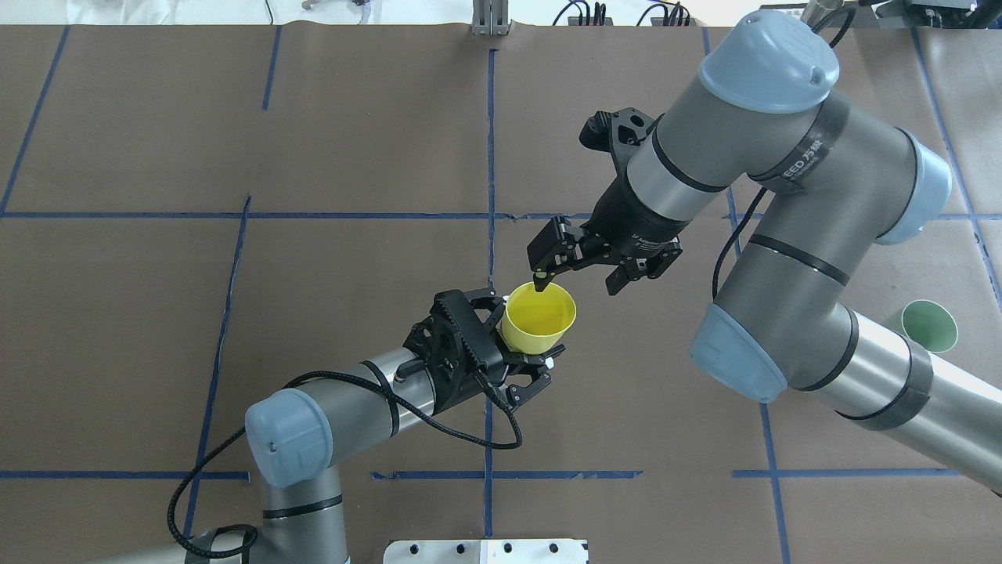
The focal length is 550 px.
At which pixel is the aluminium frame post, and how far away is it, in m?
(489, 17), 0.990 m
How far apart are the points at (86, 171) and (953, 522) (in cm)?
141.9
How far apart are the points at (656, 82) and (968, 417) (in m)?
0.752
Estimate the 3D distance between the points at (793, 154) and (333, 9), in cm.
111.8
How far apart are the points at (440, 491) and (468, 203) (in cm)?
44.4
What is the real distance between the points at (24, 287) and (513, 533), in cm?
83.1
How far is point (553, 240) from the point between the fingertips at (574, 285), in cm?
11.3
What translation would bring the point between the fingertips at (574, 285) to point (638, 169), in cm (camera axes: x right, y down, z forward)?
3.0, -9.6, -16.4
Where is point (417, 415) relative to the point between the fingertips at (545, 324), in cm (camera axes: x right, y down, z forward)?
-12.8, 7.2, -14.1
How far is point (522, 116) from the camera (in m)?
0.970
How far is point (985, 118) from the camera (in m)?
0.978
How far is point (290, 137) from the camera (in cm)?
94.4
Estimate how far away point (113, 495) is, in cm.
73.9
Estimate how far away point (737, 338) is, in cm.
40.0
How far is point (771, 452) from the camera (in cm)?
76.9
